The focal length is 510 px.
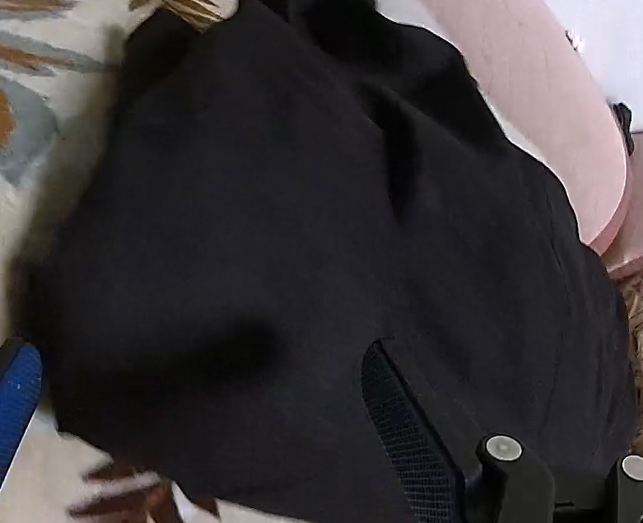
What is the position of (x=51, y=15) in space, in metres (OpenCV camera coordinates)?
(-0.131, -0.124, 0.206)

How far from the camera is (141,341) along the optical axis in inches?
5.27

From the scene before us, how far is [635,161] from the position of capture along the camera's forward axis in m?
0.921

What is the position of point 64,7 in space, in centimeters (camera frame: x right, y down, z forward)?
(-13.0, -13.3, 21.6)

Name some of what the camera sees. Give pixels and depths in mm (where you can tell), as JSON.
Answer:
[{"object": "pink headboard", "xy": [496, 15], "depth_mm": 518}, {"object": "folded black garment", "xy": [314, 221]}]

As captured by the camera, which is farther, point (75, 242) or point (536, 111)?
point (536, 111)

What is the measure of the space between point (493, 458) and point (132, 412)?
100mm

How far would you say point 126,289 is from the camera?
0.134 meters

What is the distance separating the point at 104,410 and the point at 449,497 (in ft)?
0.328

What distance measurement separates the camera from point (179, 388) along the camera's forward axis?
136 mm

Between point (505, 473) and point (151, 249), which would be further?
point (151, 249)

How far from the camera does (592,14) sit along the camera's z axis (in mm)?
765

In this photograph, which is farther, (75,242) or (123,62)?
(123,62)

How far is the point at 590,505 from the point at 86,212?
14.7 cm

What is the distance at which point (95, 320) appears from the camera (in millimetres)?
129

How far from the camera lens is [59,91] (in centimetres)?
19.5

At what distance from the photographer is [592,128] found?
678 millimetres

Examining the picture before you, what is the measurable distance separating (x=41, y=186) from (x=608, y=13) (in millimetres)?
984
